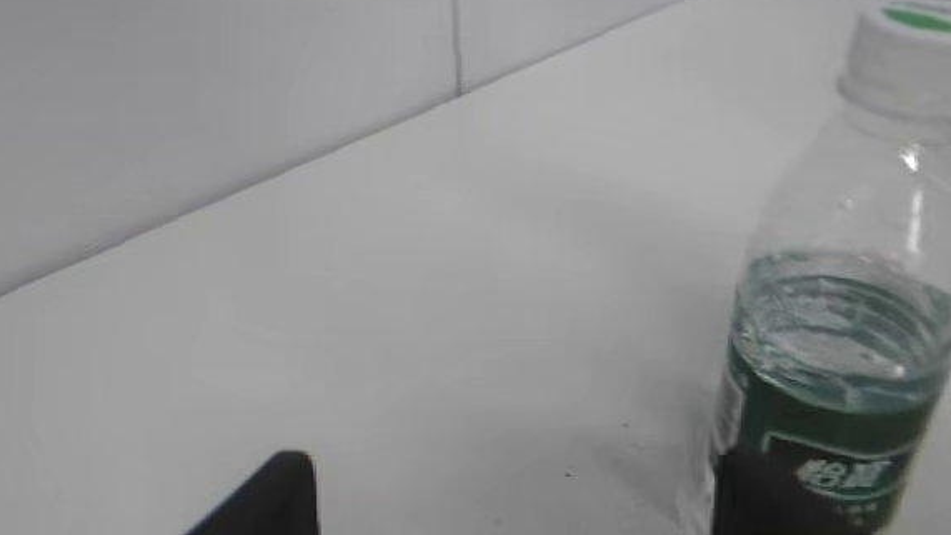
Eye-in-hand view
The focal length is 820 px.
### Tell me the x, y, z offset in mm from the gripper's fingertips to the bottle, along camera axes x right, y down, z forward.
86, -41, 77

